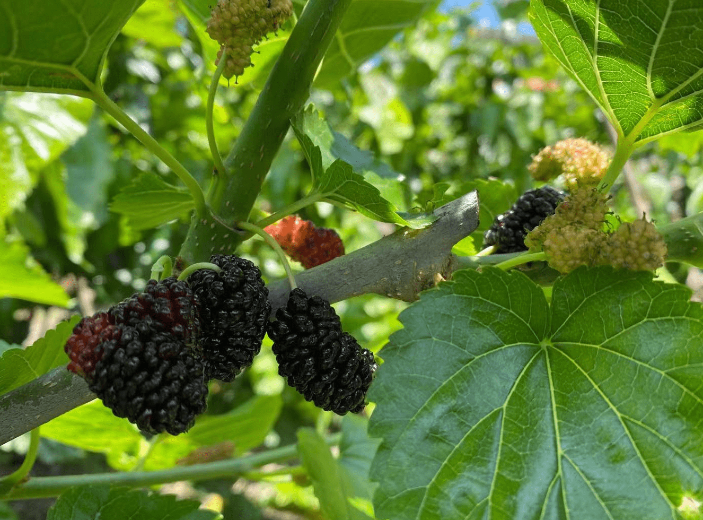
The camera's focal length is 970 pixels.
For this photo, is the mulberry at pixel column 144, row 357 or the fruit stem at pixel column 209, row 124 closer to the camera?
mulberry
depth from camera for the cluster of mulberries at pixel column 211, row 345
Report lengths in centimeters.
17.9
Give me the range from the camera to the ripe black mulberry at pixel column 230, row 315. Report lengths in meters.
0.174
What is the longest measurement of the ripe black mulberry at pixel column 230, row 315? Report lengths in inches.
0.9
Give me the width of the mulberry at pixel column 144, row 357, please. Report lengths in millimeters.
21
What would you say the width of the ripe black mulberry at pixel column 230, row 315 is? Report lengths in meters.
0.013
